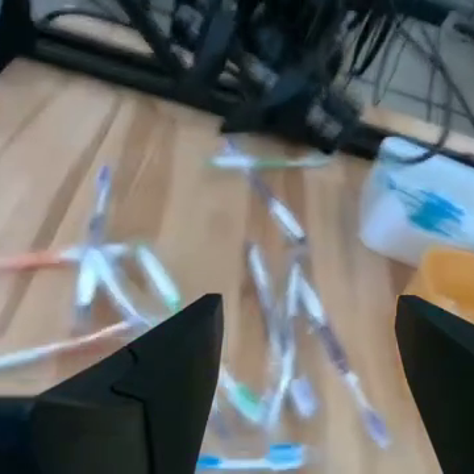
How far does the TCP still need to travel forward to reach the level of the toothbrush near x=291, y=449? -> Roughly 0.149 metres
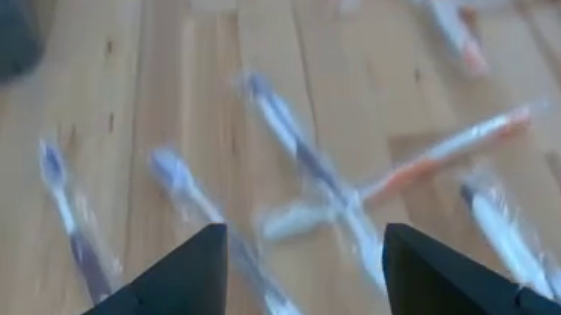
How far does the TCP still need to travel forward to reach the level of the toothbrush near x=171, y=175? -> Roughly 0.184 metres
